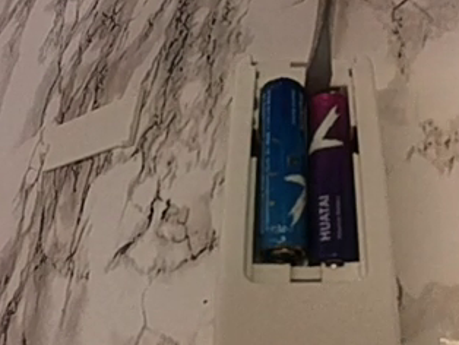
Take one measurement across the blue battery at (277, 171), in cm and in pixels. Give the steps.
Real span ≈ 1.0 cm
Endpoints: (259, 171), (306, 171)
Span in pixels = 306 - 259 = 47 px
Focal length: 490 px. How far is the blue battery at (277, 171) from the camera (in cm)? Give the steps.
Distance from the camera = focal length · real span / span in pixels = 490 · 1.0 / 47 = 10.4 cm
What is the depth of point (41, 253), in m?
0.18
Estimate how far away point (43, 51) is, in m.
0.27
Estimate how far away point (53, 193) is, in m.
0.19
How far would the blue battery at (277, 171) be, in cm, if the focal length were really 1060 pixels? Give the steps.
Distance from the camera = focal length · real span / span in pixels = 1060 · 1.0 / 47 = 22.6 cm
